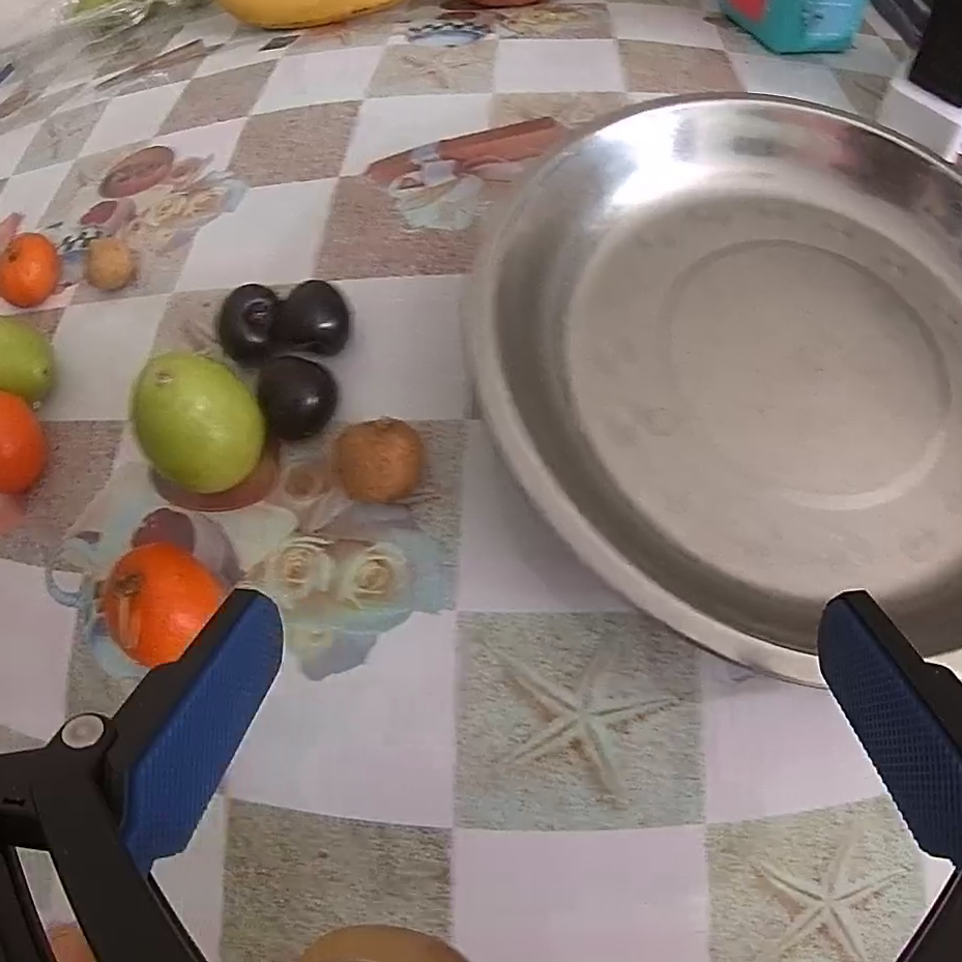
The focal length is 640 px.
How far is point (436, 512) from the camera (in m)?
0.185
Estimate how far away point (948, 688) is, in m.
0.070
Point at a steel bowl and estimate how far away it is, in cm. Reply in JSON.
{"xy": [776, 368], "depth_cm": 20.9}
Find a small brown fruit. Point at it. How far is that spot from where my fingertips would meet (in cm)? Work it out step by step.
Where the fingertips would meet: at (551, 589), depth ≈ 12.9 cm
Small brown fruit: at (379, 456), depth ≈ 17.0 cm
Ahead = object depth - fingertip depth = 17.0 - 12.9 = 4.1 cm
Right of the fingertips ≈ -4.7 cm
Down from the fingertips ≈ -2.5 cm
Distance = √(ahead² + right² + down²) = √(4.1² + (-4.7)² + (-2.5)²) = 6.7 cm
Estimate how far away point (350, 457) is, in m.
0.171
